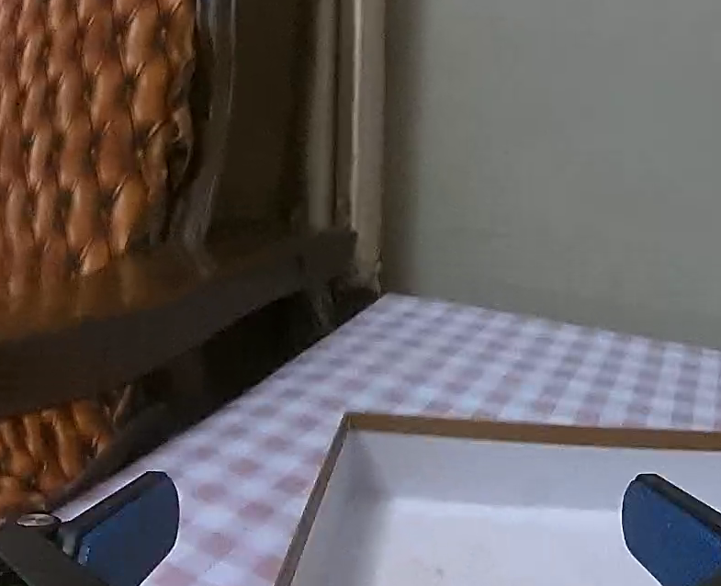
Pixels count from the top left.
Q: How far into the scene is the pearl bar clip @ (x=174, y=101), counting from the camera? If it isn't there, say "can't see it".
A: can't see it
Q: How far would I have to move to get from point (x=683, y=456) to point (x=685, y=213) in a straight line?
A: 310 millimeters
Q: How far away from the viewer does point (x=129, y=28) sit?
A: 539 millimeters
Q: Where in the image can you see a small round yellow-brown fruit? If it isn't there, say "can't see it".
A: can't see it
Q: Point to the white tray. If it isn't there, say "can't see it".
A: (x=478, y=446)
